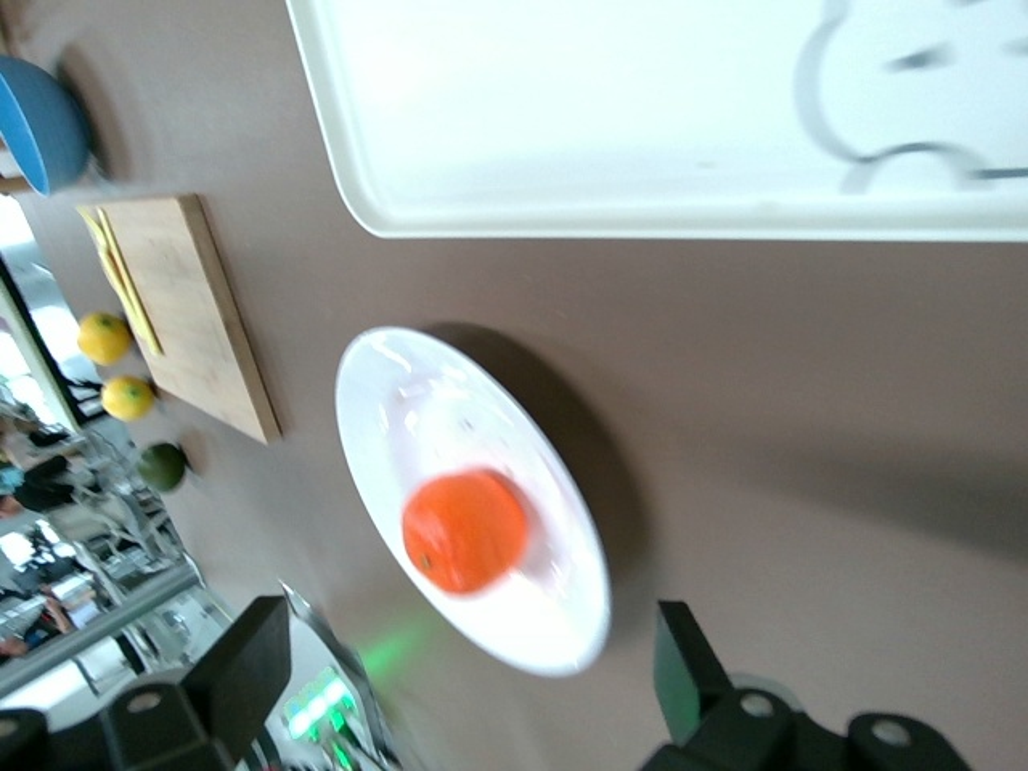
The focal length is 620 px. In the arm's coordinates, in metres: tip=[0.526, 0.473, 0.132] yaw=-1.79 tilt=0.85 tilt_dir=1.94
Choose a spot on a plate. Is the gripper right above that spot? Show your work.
Plate: at (423, 413)
Going straight down, the gripper lands at: (718, 407)
Offset right in the picture: about -0.180 m
Offset up in the picture: about -0.079 m
Picture right, in the arm's axes = (cos(yaw), sin(yaw)) = (cos(-1.79), sin(-1.79)) = (-0.217, -0.976)
Picture up, in the arm's axes = (-sin(yaw), cos(yaw)) = (0.976, -0.217)
Move = offset right * picture right + offset up * picture up = -0.180 * (-0.217, -0.976) + (-0.079) * (0.976, -0.217) = (-0.038, 0.193) m
Target = tip + move = (0.526, 0.473) + (-0.038, 0.193) = (0.488, 0.666) m
Distance to move = sqrt((-0.038)^2 + 0.193^2) = 0.197 m
Lined up (within 0.02 m)? 0.197 >= 0.02, so no
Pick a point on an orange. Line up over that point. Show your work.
Orange: at (466, 521)
Going straight down, the gripper lands at: (718, 407)
Offset right in the picture: about -0.110 m
Offset up in the picture: about -0.101 m
Picture right, in the arm's axes = (cos(yaw), sin(yaw)) = (cos(-1.79), sin(-1.79)) = (-0.217, -0.976)
Picture up, in the arm's axes = (-sin(yaw), cos(yaw)) = (0.976, -0.217)
Move = offset right * picture right + offset up * picture up = -0.110 * (-0.217, -0.976) + (-0.101) * (0.976, -0.217) = (-0.075, 0.129) m
Target = tip + move = (0.526, 0.473) + (-0.075, 0.129) = (0.451, 0.602) m
Distance to move = sqrt((-0.075)^2 + 0.129^2) = 0.149 m
Lined up before moving (within 0.02 m)? 0.149 >= 0.02, so no
